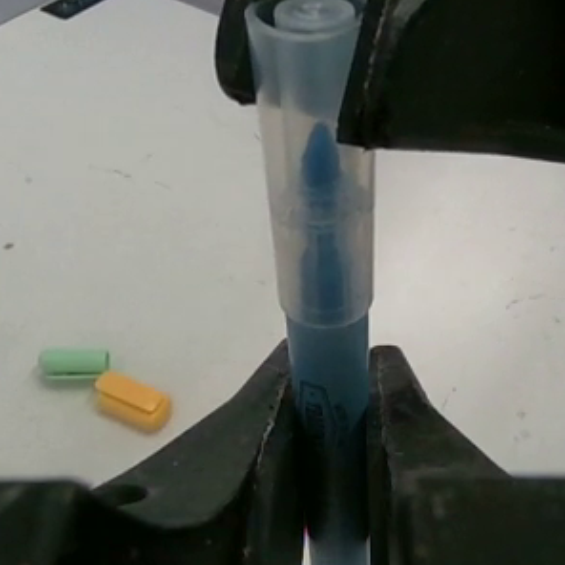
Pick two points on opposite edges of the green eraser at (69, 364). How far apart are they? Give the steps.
Actual span ≈ 4.1 cm
Edge pixels: (39, 364), (109, 364)
Span in pixels = 109 - 39 = 70 px
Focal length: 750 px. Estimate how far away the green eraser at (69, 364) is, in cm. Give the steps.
Depth = focal length × actual span / span in pixels = 750 × 4.1 / 70 = 43.9 cm
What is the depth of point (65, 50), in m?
0.713
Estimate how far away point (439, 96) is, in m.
0.078
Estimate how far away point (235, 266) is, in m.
0.556
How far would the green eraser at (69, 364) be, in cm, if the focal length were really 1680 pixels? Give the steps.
Depth = focal length × actual span / span in pixels = 1680 × 4.1 / 70 = 98.4 cm
